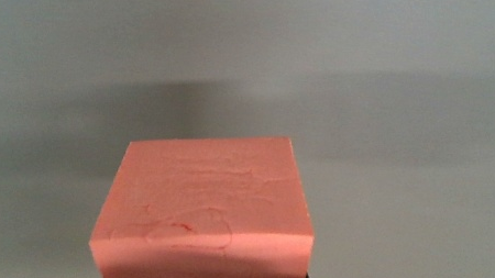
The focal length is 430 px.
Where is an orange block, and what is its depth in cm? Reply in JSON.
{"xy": [200, 243], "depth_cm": 11.9}
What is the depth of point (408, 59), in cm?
25.2
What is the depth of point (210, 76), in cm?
26.2
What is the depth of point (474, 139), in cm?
27.2
